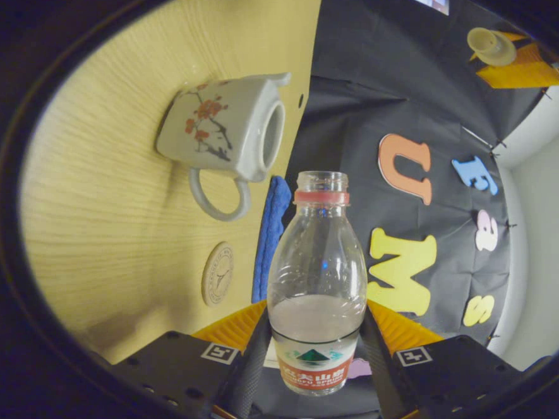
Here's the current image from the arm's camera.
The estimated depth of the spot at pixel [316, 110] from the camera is 0.845 m.
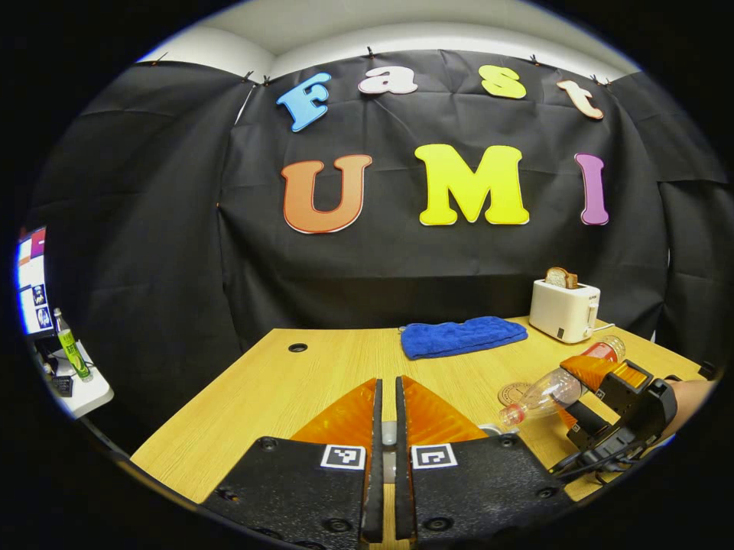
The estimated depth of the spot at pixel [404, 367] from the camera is 0.480 m.
